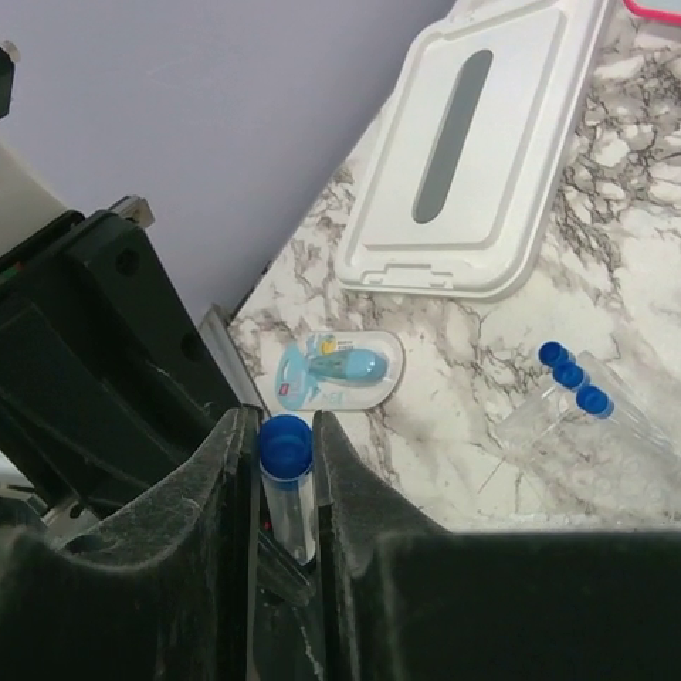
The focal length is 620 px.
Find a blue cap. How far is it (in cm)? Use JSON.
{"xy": [285, 436], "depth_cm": 13.7}
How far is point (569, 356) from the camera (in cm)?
31.3
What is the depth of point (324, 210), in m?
0.680
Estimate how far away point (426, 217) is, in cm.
52.8
